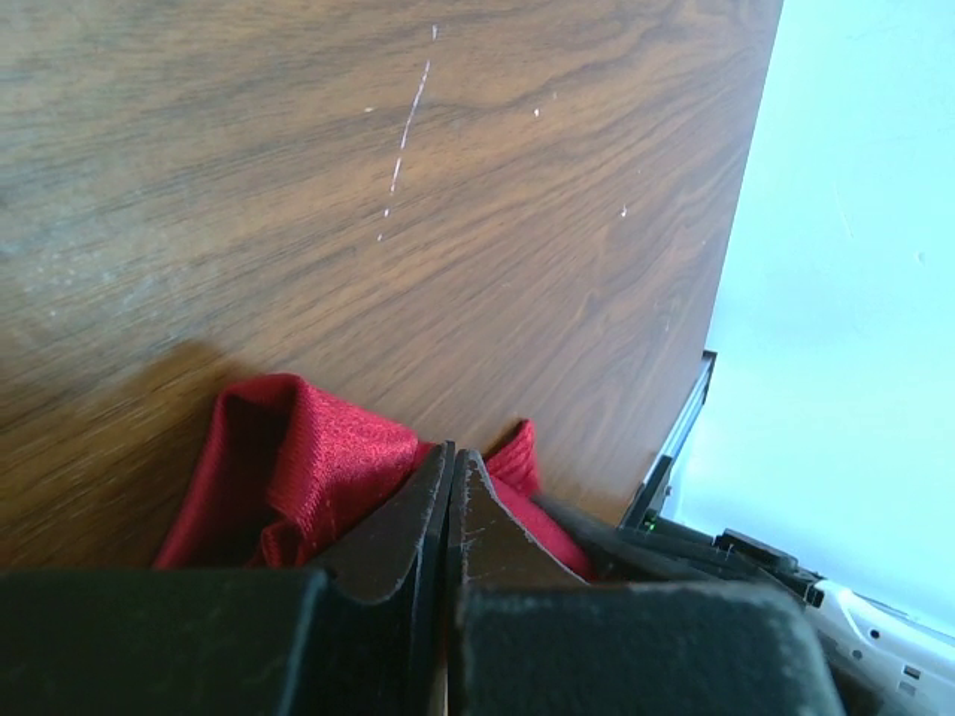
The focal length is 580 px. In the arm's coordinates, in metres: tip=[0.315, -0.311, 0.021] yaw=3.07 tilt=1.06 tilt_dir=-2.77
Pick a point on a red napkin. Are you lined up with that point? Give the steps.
Red napkin: at (296, 463)
Going straight down, the gripper lands at: (414, 443)
Error right in the image ≈ -0.047 m
Error up in the image ≈ 0.028 m (as if seen from straight overhead; perspective puts the point's pixel below the landing spot)
Image right, in the arm's axes = (cos(yaw), sin(yaw)) = (cos(3.07), sin(3.07)) = (-0.997, 0.072)
Image up, in the arm's axes = (-sin(yaw), cos(yaw)) = (-0.072, -0.997)
Move = error right × image right + error up × image up = -0.047 × (-0.997, 0.072) + 0.028 × (-0.072, -0.997) = (0.045, -0.031) m
New position = tip + move = (0.315, -0.311) + (0.045, -0.031) = (0.360, -0.342) m
Length of the move = √(0.045² + (-0.031)²) = 0.055 m
Lined up (within 0.02 m)? 0.055 ≥ 0.02, so no
